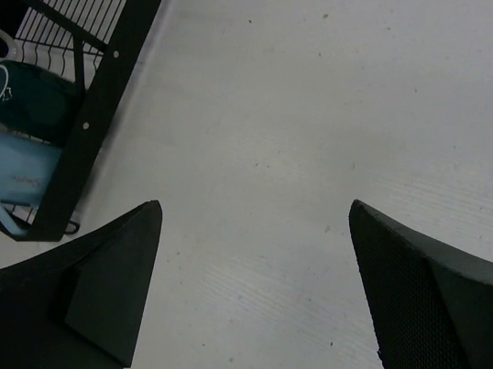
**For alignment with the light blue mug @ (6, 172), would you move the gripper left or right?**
left

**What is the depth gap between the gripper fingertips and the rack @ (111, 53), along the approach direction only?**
28.8 centimetres

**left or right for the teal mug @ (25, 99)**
left

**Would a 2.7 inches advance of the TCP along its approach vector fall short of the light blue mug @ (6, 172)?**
yep

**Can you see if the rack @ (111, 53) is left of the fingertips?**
yep

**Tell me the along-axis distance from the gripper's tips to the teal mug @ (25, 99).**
20.8 centimetres

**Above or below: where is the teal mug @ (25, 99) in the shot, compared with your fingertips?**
above

